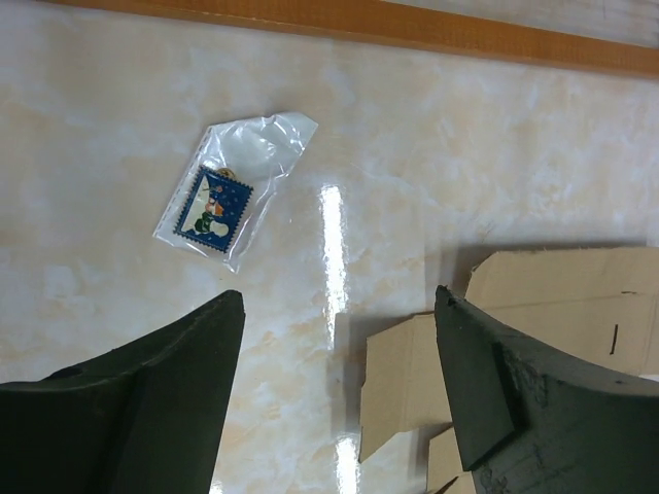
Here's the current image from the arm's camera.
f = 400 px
> I need to know whether the cardboard near (x=587, y=303) is less than 730 millimeters from the hand's fingertips.
Yes
> I need to know whether the small plastic packet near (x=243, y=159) is less than 44 millimeters from the hand's fingertips.
No
